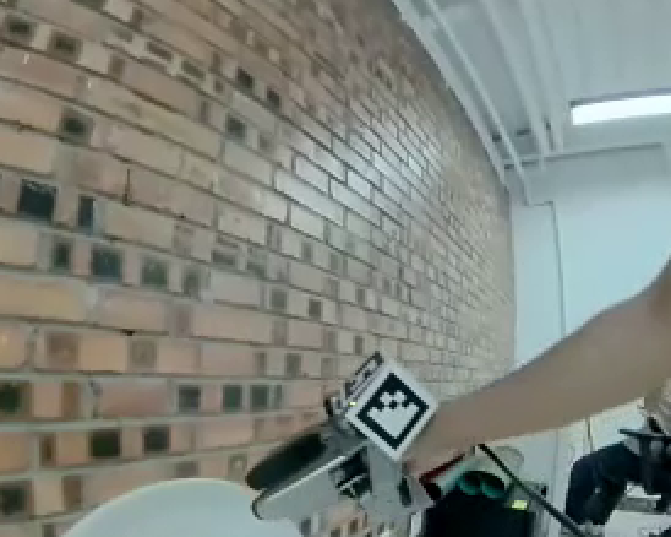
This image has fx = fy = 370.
nearer the camera? pixel [209, 104] or pixel [216, 383]
pixel [216, 383]
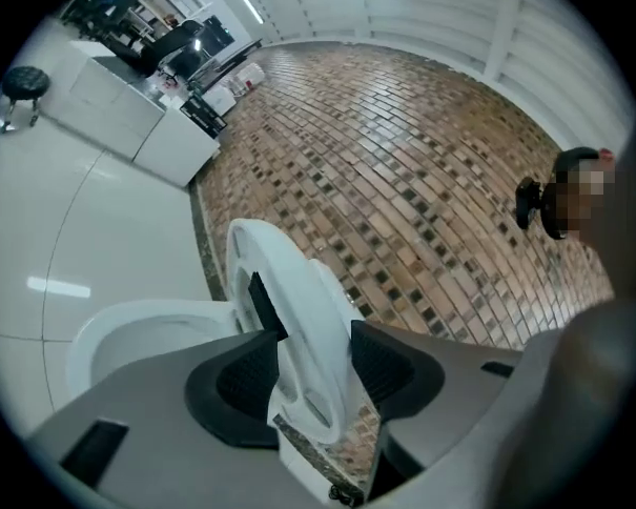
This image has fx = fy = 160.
nearer the camera? pixel [322, 107] or pixel [385, 134]
pixel [385, 134]
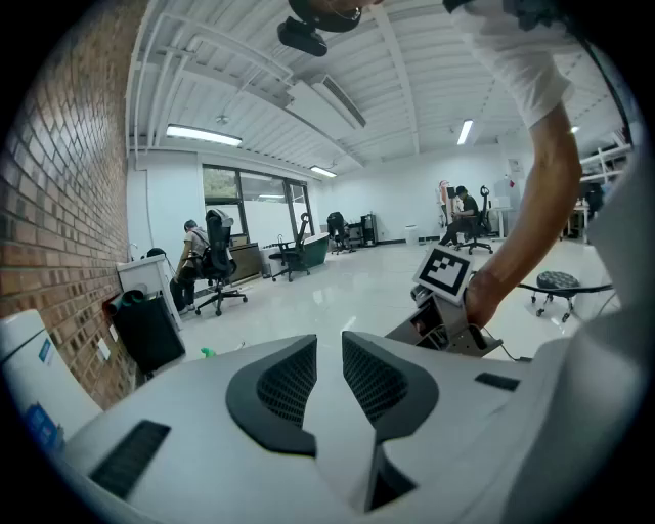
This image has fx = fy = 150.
nearer the camera? pixel [358, 194] or pixel [364, 269]
pixel [364, 269]
